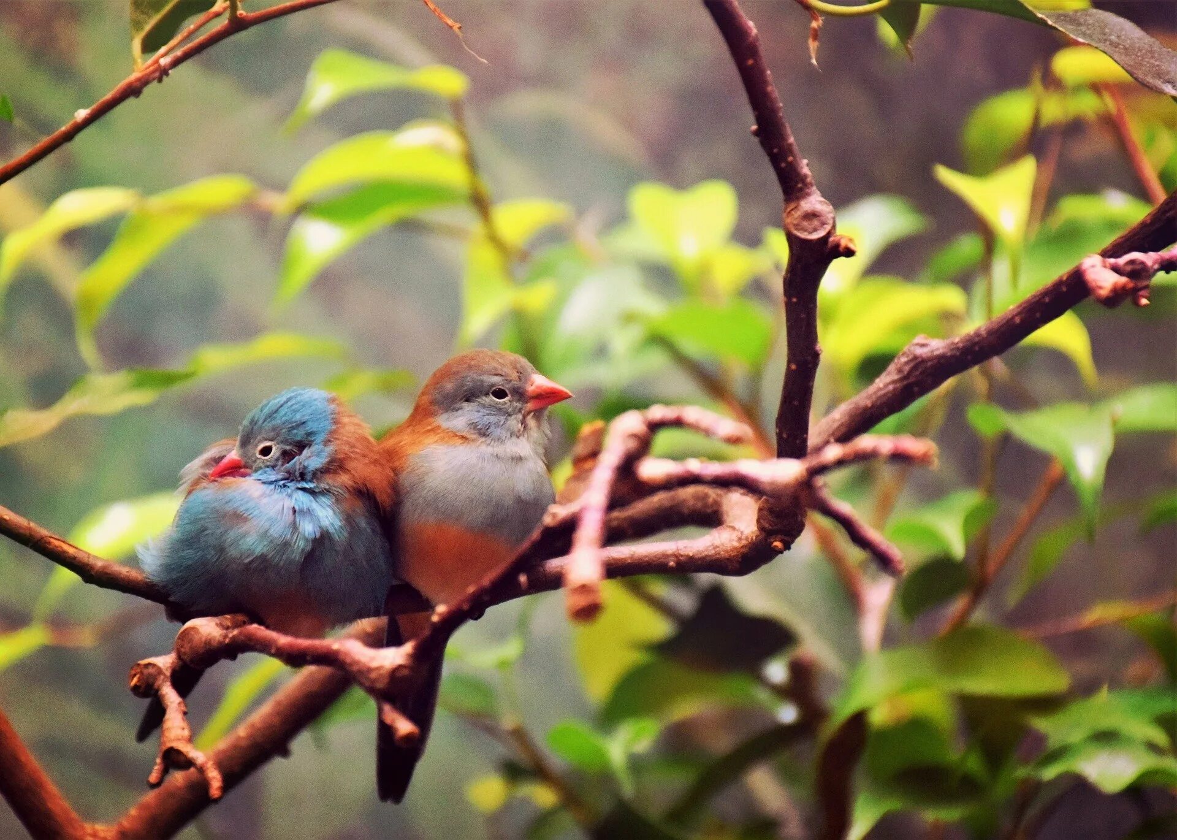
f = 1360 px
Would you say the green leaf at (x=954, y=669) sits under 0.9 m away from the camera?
Yes.
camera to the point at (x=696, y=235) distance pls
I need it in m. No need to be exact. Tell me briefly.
The point at (x=696, y=235) has a depth from the camera of 0.49 m.
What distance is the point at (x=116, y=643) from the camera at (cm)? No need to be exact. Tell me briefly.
From the viewpoint of this photo, the point at (x=116, y=643) is 58 cm away.
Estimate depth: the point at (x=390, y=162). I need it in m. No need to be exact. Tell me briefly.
From the lens, the point at (x=390, y=162) is about 0.47 m away.
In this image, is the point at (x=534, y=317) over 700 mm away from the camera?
No.
